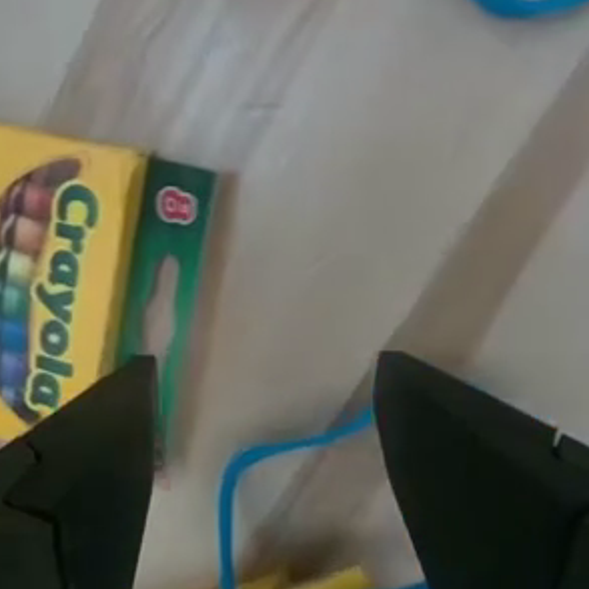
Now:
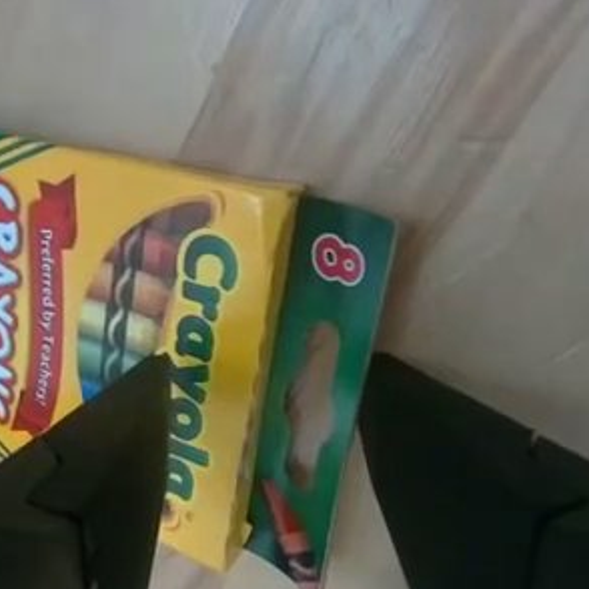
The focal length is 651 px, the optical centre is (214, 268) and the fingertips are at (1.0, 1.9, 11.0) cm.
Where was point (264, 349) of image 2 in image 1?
[120, 278]
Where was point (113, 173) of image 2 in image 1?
[3, 137]
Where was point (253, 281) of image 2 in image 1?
[110, 221]
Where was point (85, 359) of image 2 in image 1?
out of view
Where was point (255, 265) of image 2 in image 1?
[112, 208]
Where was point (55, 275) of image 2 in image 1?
out of view
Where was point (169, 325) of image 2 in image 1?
[44, 260]
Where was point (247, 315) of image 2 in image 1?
[105, 248]
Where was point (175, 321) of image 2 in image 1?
[49, 256]
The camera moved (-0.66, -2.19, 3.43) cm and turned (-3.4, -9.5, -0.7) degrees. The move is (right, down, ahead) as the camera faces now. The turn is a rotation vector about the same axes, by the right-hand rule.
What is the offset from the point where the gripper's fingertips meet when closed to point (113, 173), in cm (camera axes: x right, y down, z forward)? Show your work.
Match in image 1: (3, 137)
Lens distortion: small
With the camera's turn undone = (3, 137) rotated by (3.4, 9.5, 0.7) degrees = (117, 100)
Disparity in y = 100 - 173 = -73 px
Pixels from centre = 100 - 268 = -168 px
Depth = (focal length × move down - pixels from centre × move ahead) / disparity = (651 × (-2.19) - (-168) × 3.43) / (-73) = (-1425.69 - (-576.24)) / (-73) = -849.45 / (-73) = 11.6 cm
Right of the camera = (x - centre x) × depth / focal length = (113 - 214) × 11.6 / 651 = -1.8 cm
Down from the camera = (y - centre y) × depth / focal length = (173 - 268) × 11.6 / 651 = -1.7 cm
From the fingertips = (right, down, depth) - fingertips = (-1.8, -1.7, 11.6) - (1.0, 1.9, 11.0) = (-2.8, -3.6, 0.6) cm
Is that point where the fingertips would close? no
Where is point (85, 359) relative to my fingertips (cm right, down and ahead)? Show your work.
Match in image 1: out of view, so can't triangulate
Depth by eye ≈ 12.1 cm
Right of the camera = (x - centre x) × depth / focal length = (85 - 214) × 12.1 / 651 = -2.4 cm
Down from the camera = (y - centre y) × depth / focal length = (359 - 268) × 12.1 / 651 = 1.7 cm
From the fingertips = (right, down, depth) - fingertips = (-2.4, 1.7, 12.1) - (1.0, 1.9, 11.0) = (-3.4, -0.2, 1.1) cm
Is that point where the fingertips would close? maybe
